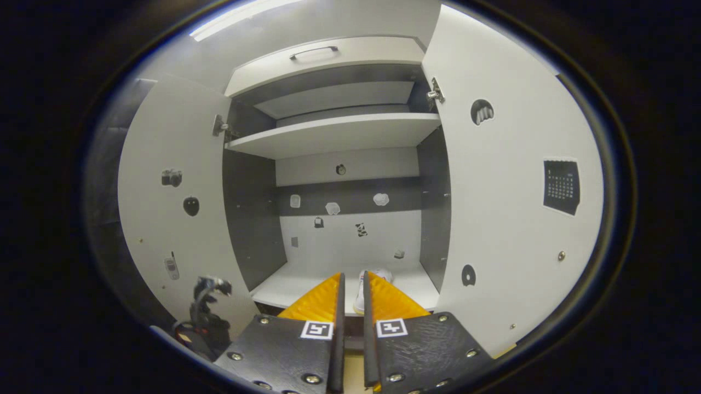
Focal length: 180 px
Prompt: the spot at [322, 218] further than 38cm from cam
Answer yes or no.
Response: Yes.

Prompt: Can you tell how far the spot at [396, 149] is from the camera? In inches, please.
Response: 21.7in.

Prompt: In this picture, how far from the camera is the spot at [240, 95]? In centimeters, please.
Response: 31.3cm.

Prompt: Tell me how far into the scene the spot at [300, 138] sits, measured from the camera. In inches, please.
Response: 14.6in.

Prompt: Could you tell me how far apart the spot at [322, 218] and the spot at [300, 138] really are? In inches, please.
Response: 12.7in.

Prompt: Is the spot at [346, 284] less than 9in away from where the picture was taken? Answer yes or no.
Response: No.

